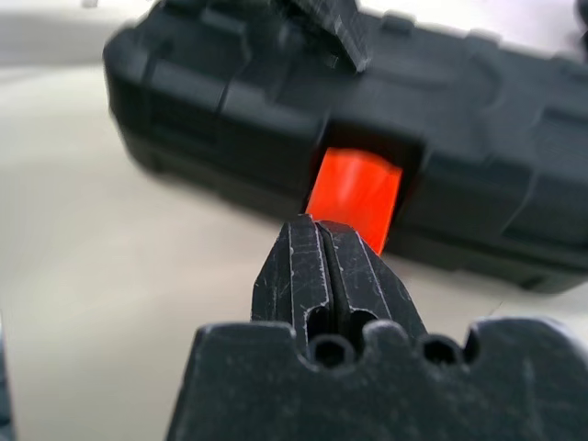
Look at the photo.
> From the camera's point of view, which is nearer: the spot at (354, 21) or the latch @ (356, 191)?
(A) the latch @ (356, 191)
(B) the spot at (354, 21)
A
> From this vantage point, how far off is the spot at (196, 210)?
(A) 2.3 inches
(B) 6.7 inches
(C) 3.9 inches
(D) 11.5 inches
B
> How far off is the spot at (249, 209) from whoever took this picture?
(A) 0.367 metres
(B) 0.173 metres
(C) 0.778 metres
B
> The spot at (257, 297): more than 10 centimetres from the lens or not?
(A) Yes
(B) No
B
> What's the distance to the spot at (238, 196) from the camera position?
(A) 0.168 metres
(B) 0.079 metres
A
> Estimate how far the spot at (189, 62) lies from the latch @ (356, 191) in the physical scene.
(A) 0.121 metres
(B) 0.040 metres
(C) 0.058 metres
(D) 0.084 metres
D
